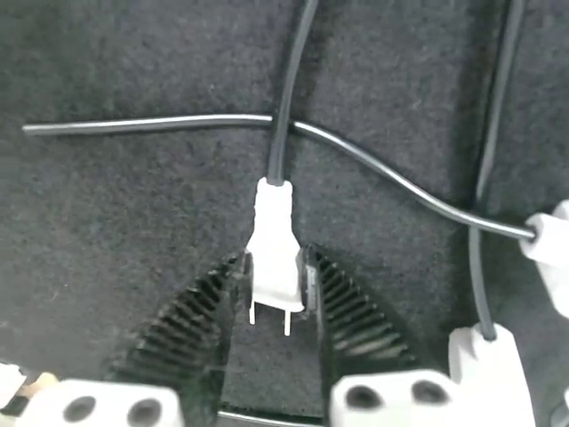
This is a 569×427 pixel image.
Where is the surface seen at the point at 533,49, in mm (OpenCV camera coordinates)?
(54, -34, 86)

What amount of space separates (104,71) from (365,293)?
0.291 ft

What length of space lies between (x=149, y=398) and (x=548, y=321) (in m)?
0.12

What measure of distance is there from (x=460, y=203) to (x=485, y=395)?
6.1cm

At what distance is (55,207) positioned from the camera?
132 millimetres

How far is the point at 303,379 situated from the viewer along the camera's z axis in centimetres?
16.0

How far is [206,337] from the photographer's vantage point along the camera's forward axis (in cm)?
9.6

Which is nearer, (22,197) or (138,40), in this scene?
(138,40)

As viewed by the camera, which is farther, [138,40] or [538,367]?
[538,367]

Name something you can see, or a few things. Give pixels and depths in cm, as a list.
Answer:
- white two-prong plug (272, 213): 12.0 cm

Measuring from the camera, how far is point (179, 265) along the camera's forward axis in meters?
0.14

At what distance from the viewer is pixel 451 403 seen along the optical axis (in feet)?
0.24

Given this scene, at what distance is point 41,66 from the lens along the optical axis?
0.11 meters

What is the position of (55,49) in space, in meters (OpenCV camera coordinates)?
(-0.057, -0.040, 0.103)

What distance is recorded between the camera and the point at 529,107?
0.09 meters

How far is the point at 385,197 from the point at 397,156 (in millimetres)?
13

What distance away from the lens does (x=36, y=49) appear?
0.342 feet

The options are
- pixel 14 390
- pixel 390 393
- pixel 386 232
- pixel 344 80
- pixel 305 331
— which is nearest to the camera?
pixel 390 393
